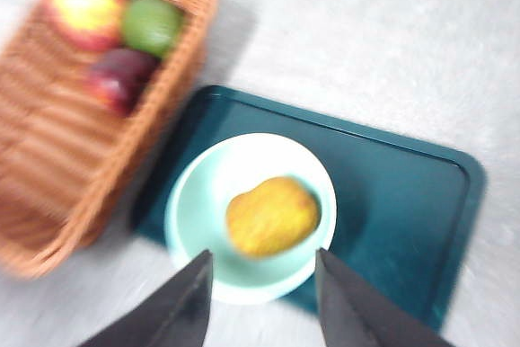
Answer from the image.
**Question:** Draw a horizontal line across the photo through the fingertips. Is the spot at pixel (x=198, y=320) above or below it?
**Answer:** below

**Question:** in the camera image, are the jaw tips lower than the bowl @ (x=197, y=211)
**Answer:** yes

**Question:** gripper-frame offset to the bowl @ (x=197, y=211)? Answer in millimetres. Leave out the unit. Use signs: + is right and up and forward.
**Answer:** (-51, -75, +175)

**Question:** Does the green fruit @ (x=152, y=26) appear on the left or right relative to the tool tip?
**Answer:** left

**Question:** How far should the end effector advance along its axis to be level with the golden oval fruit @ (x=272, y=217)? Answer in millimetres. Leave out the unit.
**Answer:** 149

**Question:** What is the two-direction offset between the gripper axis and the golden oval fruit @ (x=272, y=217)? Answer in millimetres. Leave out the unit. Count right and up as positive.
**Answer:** (+7, -66)

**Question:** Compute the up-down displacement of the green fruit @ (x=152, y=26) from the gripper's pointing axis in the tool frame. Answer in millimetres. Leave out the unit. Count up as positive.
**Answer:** +56

